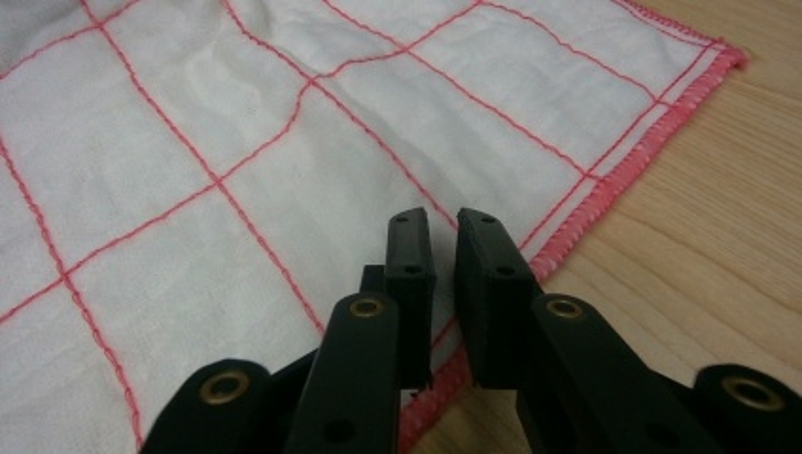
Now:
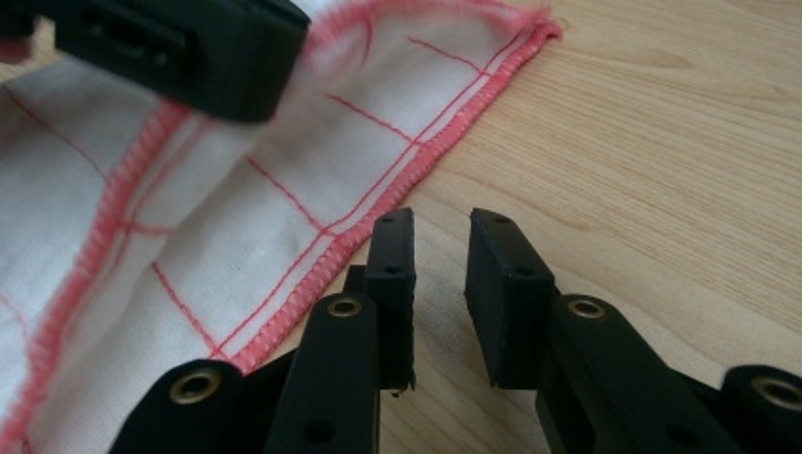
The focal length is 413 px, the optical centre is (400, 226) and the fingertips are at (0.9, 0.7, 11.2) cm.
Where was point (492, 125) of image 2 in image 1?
[677, 168]
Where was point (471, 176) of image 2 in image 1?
[659, 229]
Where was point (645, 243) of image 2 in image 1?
out of view
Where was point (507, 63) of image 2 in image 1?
[691, 93]
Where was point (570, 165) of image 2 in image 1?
[778, 231]
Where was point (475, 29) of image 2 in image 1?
[646, 46]
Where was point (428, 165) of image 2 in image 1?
[608, 205]
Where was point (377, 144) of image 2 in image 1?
[544, 172]
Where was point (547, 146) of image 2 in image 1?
[746, 203]
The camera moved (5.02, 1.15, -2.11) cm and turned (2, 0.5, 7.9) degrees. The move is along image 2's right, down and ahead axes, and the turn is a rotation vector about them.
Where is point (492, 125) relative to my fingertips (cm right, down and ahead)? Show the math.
Same point in image 1: (677, 168)
Lens distortion: small
Corrected for the turn = (677, 168) rotated by (-2, -0.5, -7.9) degrees = (661, 146)
Disparity in x = 661 - 492 = 169 px
Pixels from centre = 661 - 400 = 261 px
Depth = (focal length * move right - pixels from centre * move ahead) / disparity = (413 * 5.02 - 261 * (-2.11)) / 169 = (2073.26 - (-550.71)) / 169 = 2623.97 / 169 = 15.5 cm
Right of the camera = (x - centre x) * depth / focal length = (492 - 400) * 15.5 / 413 = 3.5 cm
Down from the camera = (y - centre y) * depth / focal length = (125 - 226) * 15.5 / 413 = -3.8 cm
From the fingertips = (right, down, depth) - fingertips = (3.5, -3.8, 15.5) - (0.9, 0.7, 11.2) = (2.6, -4.5, 4.3) cm
Between the fingers? no
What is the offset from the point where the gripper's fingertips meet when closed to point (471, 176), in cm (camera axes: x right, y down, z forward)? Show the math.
Same point in image 1: (659, 229)
Lens distortion: small
Corrected for the turn = (659, 229) rotated by (-2, -0.5, -7.9) degrees = (653, 208)
Disparity in x = 653 - 471 = 182 px
Pixels from centre = 653 - 400 = 253 px
Depth = (focal length * move right - pixels from centre * move ahead) / disparity = (413 * 5.02 - 253 * (-2.11)) / 182 = (2073.26 - (-533.83)) / 182 = 2607.09 / 182 = 14.3 cm
Right of the camera = (x - centre x) * depth / focal length = (471 - 400) * 14.3 / 413 = 2.5 cm
Down from the camera = (y - centre y) * depth / focal length = (176 - 226) * 14.3 / 413 = -1.7 cm
From the fingertips = (right, down, depth) - fingertips = (2.5, -1.7, 14.3) - (0.9, 0.7, 11.2) = (1.6, -2.4, 3.1) cm
Between the fingers? no
